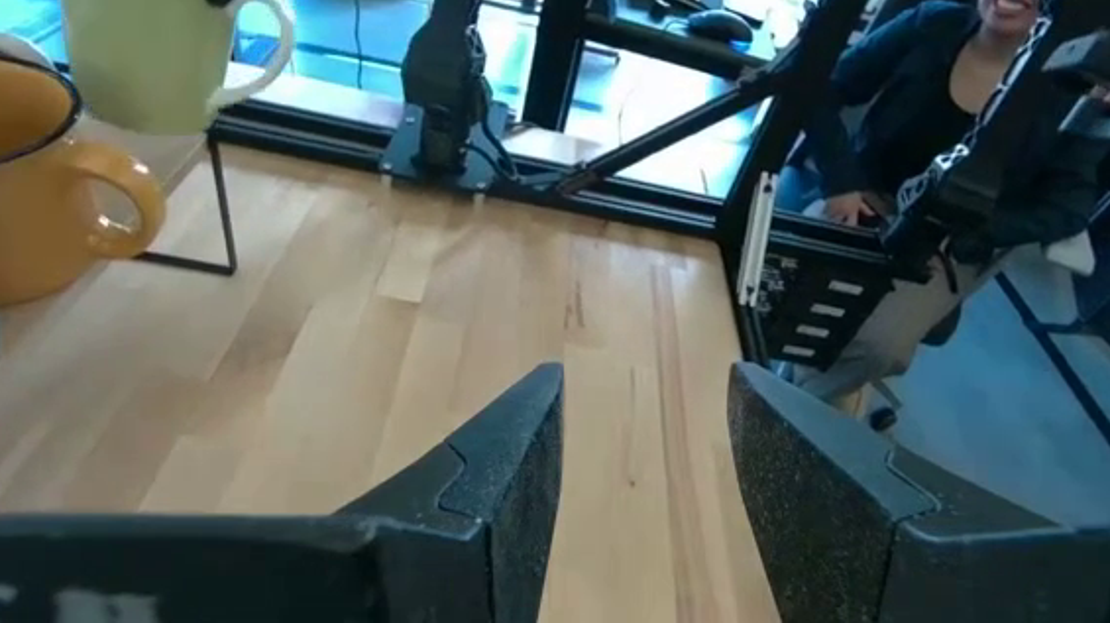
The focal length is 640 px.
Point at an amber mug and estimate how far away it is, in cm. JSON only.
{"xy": [32, 230], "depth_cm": 32.8}
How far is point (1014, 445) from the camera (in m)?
1.923
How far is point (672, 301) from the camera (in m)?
0.709
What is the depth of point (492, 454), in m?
0.071
